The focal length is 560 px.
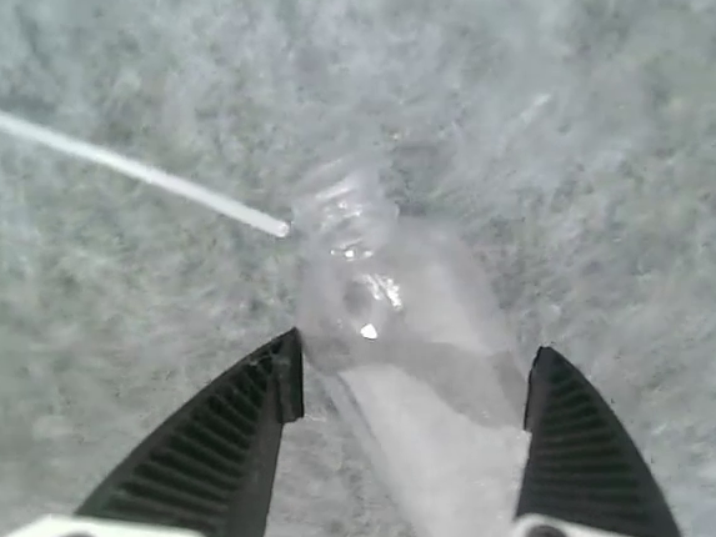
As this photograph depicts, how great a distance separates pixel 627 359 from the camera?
154 mm

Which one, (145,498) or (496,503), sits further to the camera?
(496,503)

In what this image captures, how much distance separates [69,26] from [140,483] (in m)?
0.090

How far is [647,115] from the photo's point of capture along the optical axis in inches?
5.01

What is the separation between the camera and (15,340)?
0.143 m

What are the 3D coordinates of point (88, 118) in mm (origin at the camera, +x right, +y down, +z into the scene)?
(-58, -32, 122)

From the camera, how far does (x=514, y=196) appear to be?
133 millimetres

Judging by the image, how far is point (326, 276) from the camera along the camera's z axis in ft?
0.439

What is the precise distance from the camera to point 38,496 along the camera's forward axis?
6.44 inches

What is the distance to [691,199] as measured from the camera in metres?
0.136

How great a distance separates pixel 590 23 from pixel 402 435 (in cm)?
10.5

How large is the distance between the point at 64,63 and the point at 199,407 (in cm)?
7.6

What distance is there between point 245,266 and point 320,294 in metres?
0.020

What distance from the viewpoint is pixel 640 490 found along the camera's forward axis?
84 millimetres

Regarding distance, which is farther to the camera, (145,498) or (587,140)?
(587,140)

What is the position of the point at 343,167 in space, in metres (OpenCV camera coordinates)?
(-0.003, -0.023, 0.129)

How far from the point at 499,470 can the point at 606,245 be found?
0.064 meters

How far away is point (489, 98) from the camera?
0.406 feet

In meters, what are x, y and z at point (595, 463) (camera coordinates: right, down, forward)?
(0.038, 0.031, 0.091)

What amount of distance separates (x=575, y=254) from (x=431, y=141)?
0.047m
